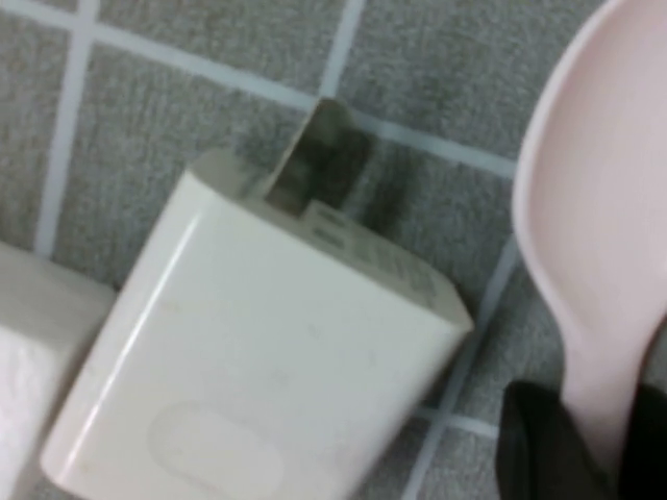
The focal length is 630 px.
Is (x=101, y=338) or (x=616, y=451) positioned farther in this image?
(x=616, y=451)

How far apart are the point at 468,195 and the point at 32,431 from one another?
0.258 feet

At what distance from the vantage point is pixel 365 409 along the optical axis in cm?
8.5

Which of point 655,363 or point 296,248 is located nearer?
point 296,248

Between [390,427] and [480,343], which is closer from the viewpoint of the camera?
[390,427]

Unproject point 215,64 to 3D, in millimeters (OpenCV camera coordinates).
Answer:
(-19, -33, 104)

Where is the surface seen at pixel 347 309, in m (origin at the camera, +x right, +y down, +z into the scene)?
(0.002, 0.006, 0.079)

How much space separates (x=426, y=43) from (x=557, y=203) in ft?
0.11

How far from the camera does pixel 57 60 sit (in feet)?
0.34

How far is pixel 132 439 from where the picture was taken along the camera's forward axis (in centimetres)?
8.7

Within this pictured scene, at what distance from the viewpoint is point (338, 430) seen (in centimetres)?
8.6

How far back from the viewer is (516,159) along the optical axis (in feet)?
0.36

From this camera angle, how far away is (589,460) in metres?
0.09

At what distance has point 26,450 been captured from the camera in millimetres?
94

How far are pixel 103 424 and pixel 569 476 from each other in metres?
0.06

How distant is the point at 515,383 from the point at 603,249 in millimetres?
29

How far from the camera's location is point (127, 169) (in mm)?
110

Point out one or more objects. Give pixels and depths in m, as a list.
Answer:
- white charger block [272,345]: 0.081 m
- pale pink spoon [594,208]: 0.110 m
